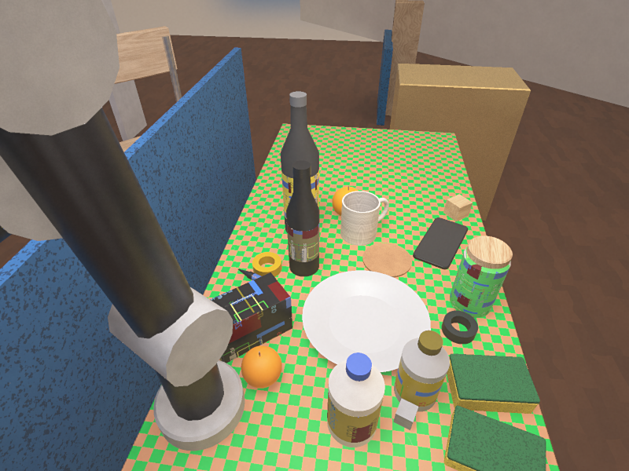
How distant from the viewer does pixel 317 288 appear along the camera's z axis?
0.720m

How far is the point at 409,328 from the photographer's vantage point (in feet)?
2.188

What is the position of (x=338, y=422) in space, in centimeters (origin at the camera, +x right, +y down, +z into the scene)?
(3.0, 23.7, 50.0)

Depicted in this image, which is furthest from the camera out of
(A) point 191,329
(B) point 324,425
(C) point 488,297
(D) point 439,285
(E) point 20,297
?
(D) point 439,285

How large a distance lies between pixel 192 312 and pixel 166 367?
0.058 metres

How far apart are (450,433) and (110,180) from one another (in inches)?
19.74

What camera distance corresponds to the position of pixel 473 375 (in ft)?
1.872

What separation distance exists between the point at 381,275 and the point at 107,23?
605mm

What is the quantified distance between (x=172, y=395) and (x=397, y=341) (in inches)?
13.89

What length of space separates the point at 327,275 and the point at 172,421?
37.0cm

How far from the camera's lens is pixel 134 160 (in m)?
0.685

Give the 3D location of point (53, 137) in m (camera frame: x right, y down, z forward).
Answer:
(-0.160, -0.060, 0.243)

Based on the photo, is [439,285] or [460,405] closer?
[460,405]

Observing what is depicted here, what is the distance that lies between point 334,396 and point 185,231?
0.579 metres

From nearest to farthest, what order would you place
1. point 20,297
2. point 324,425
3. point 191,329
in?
point 191,329, point 20,297, point 324,425

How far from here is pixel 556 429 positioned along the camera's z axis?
3.881ft

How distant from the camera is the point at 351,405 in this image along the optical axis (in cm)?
46.5

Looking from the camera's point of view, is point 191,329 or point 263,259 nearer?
point 191,329

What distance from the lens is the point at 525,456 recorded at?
1.625 ft

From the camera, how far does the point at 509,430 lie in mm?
520

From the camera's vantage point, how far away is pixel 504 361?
588 mm

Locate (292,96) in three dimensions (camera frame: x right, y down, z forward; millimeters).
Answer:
(-38, -245, 693)

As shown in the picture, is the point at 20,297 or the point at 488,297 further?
the point at 488,297
